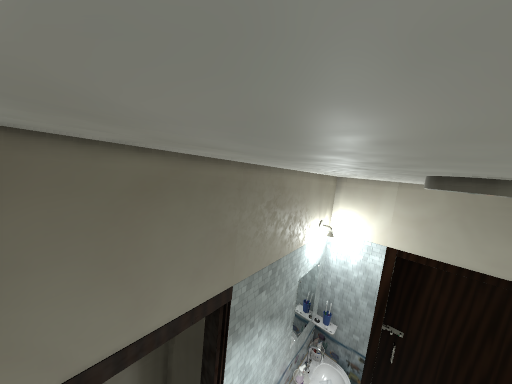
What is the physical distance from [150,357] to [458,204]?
2.76m

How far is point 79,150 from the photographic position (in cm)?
33.9

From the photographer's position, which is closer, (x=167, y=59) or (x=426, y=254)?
(x=167, y=59)

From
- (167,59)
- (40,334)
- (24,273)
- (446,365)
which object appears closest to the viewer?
(167,59)

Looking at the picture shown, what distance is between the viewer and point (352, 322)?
1.56 metres

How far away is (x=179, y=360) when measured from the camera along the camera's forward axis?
1.67 metres

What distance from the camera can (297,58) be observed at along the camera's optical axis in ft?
0.15

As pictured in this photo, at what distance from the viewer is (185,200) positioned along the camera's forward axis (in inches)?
20.42

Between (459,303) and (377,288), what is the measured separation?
1.550ft

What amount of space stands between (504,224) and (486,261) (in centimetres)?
24.0

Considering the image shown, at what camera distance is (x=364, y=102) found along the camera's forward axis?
2.62 inches

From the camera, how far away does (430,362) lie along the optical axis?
1336 millimetres

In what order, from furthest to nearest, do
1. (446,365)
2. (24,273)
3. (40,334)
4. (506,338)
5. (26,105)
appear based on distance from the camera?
(446,365) → (506,338) → (40,334) → (24,273) → (26,105)

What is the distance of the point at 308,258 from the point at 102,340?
1.21m

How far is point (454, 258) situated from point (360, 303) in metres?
0.74

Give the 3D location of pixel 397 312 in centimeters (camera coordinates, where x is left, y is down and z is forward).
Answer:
(-114.4, 97.4, 145.4)

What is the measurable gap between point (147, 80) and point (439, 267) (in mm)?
1810

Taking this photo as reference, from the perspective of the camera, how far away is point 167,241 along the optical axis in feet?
1.63

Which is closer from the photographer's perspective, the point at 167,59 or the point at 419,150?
the point at 167,59

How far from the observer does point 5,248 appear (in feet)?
0.95

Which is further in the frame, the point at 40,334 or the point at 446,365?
the point at 446,365

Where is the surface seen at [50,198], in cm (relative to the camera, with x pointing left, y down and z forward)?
(36.5, 1.2, 32.0)

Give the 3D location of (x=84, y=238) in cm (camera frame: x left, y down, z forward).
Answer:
(34.6, 9.4, 36.3)
